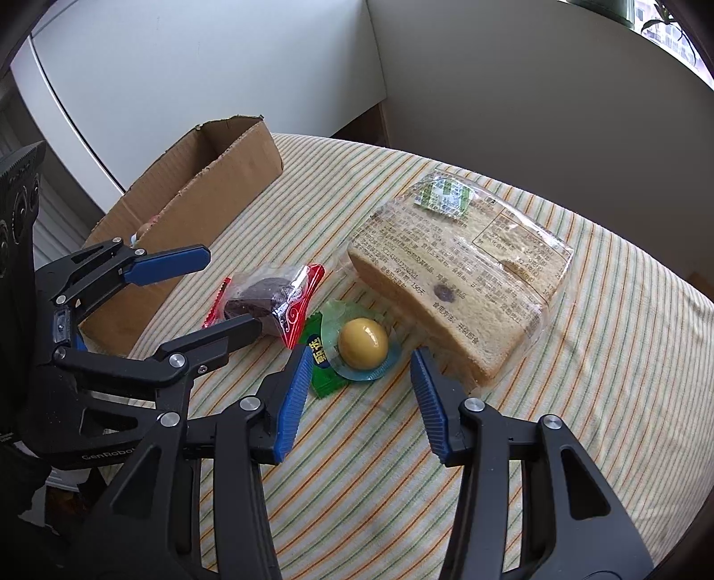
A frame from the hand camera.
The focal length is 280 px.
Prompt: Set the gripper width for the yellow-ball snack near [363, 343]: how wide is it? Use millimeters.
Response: roughly 26 mm

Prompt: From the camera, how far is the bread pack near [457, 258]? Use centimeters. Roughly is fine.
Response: 12 cm.

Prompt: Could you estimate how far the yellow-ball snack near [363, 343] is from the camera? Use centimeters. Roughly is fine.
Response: Close to 13 cm.

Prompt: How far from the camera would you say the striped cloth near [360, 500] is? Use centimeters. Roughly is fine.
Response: Somewhere near 10 cm.

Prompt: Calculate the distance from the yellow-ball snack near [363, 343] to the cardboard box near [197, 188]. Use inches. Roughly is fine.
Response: Roughly 7 in in a straight line.

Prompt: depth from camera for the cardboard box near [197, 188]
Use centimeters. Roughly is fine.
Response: It's about 18 cm away.

